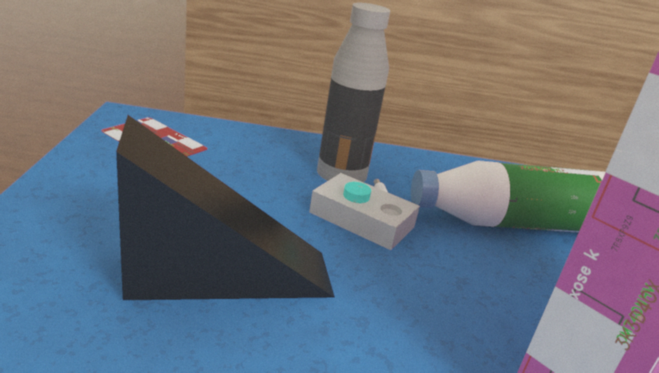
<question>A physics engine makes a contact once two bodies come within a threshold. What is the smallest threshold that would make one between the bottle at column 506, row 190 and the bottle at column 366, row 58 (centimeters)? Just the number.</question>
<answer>4.8</answer>
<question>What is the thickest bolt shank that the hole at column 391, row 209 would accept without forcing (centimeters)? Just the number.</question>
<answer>1.7</answer>
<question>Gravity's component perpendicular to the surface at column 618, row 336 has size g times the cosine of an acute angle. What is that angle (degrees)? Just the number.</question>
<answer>90</answer>
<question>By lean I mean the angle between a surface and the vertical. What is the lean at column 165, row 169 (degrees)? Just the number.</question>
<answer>53</answer>
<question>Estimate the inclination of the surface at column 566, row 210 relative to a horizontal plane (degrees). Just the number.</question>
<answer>81</answer>
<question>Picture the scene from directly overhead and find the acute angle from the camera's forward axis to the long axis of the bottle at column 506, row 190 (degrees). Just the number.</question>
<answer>79</answer>
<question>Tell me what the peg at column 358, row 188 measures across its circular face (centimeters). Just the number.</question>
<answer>2.1</answer>
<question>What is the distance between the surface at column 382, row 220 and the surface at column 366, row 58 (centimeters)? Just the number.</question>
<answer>12.9</answer>
